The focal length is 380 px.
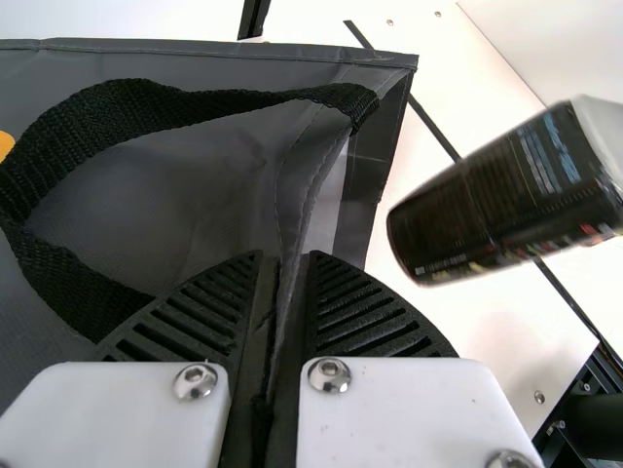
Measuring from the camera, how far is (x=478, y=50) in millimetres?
708

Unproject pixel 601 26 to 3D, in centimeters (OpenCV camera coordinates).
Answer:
(46.4, -32.2, 60.4)

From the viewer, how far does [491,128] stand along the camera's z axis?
61.6cm

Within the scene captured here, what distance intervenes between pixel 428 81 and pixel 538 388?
0.464 meters

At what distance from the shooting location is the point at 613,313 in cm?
53.2

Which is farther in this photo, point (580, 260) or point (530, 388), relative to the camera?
point (580, 260)

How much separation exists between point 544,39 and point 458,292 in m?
0.524

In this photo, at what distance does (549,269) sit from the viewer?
1.718ft

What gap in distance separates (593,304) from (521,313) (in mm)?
141

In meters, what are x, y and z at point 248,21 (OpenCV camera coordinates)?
(-0.082, -0.268, 0.491)

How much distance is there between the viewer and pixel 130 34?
41.1 centimetres

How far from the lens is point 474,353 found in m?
0.426

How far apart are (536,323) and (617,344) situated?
0.140 metres

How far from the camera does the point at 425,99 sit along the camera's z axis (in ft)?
1.931

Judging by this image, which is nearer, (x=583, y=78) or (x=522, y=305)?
(x=522, y=305)

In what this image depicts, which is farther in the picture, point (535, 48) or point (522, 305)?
point (535, 48)

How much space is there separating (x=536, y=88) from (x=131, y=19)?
27.16 inches

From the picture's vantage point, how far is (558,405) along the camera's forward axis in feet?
1.436

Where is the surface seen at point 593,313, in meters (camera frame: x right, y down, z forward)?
(0.388, 0.117, 0.518)

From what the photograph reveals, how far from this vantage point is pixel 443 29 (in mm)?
695

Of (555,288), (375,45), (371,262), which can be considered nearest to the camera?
(371,262)

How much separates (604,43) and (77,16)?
74.6cm

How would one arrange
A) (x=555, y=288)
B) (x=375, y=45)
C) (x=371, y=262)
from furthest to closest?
(x=375, y=45) → (x=555, y=288) → (x=371, y=262)
